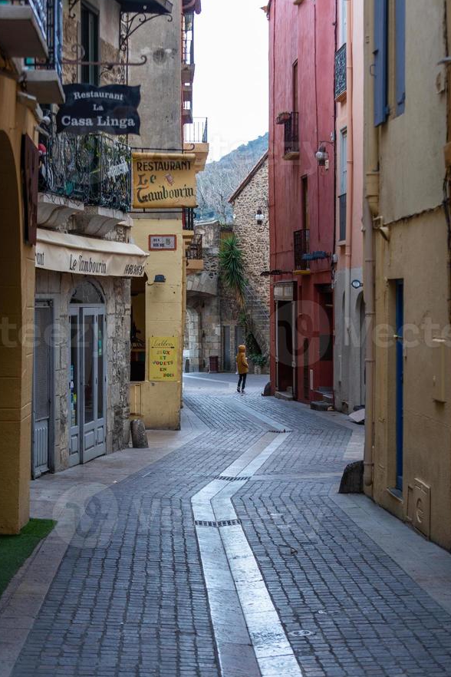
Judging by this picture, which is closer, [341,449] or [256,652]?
[256,652]

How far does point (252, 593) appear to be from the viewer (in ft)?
25.5

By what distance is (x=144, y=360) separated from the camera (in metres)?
24.0

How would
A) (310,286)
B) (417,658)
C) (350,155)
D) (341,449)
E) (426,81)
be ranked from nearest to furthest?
(417,658), (426,81), (341,449), (350,155), (310,286)

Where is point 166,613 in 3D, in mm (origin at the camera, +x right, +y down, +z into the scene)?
(-422, 1952, 7119)

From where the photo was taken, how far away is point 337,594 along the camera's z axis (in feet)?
25.0

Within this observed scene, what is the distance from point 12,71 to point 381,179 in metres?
5.60

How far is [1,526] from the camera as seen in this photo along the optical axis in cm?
944

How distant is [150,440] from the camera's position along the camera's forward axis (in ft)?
63.1

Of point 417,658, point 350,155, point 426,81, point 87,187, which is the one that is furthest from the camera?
point 350,155

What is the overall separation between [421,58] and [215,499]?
18.4 feet

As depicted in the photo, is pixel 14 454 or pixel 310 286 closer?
pixel 14 454

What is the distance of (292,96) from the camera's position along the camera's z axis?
103 feet

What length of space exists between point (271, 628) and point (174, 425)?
48.1 ft

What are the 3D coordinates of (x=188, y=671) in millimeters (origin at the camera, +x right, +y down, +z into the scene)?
(-220, 1967, 5930)

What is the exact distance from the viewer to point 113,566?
8.41m

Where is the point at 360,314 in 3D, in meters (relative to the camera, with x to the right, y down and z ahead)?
(3.20, -0.57, 23.74)

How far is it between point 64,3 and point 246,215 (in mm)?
30768

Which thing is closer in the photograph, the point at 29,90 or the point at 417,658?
the point at 417,658

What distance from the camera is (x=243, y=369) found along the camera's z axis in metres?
33.0

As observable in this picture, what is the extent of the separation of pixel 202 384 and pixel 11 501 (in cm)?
2886

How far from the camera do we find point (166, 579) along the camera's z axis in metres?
8.07

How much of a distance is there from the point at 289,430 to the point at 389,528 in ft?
36.0
